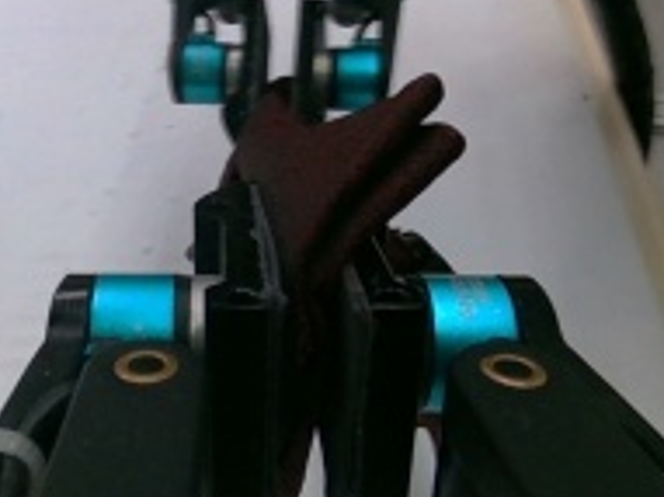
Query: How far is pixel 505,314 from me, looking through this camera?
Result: Approximately 8.7cm.
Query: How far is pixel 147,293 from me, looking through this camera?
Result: Approximately 8.3cm.
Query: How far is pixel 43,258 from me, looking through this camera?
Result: Approximately 31.8cm.
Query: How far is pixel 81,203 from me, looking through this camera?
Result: Approximately 34.2cm.
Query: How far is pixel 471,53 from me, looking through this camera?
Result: Approximately 41.9cm.
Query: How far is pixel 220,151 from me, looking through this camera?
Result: Approximately 36.5cm.
